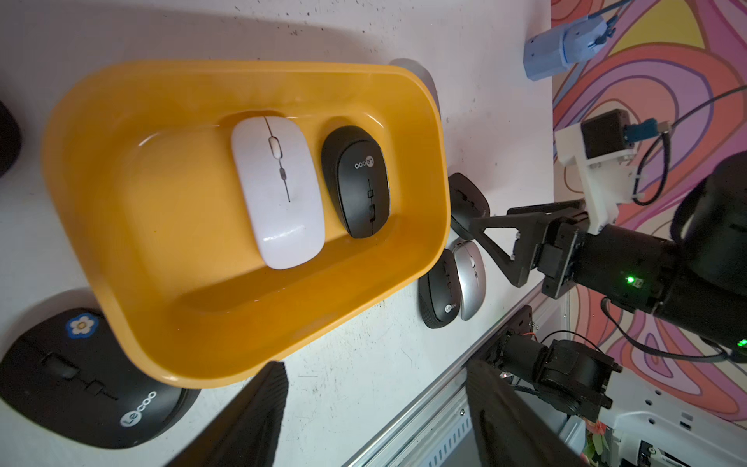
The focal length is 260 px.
Scanning the photo from the right edge inward, does the black mouse seen at (354, 169) show up later than the flower-sticker mouse seen at (81, 326)? Answer: no
Would a gripper moving from the flower-sticker mouse seen at (81, 326) to the black mouse seen at (354, 169) need to go leftward in the frame? Answer: no
If the flower-sticker mouse seen at (81, 326) and the black mouse seen at (354, 169) swapped places, would the flower-sticker mouse seen at (81, 326) end up farther from the camera than it is now? Answer: yes
Flicking between left and right images of a stereo camera here, which would appear to jump less: the black mouse seen at (354, 169) or the flower-sticker mouse seen at (81, 326)? Answer: the black mouse
